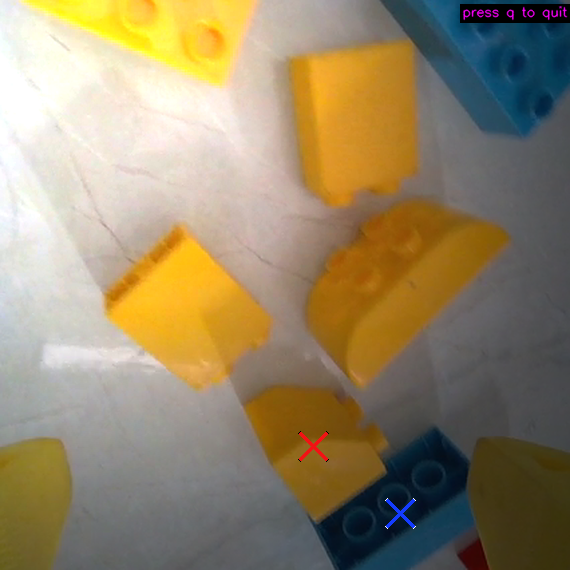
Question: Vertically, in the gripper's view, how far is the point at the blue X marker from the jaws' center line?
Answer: down: 9.3 cm

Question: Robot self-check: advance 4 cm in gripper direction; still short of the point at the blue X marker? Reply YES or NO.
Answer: YES

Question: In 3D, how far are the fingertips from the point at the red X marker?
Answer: 6.8 cm

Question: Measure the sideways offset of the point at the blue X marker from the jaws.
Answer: right: 4.9 cm

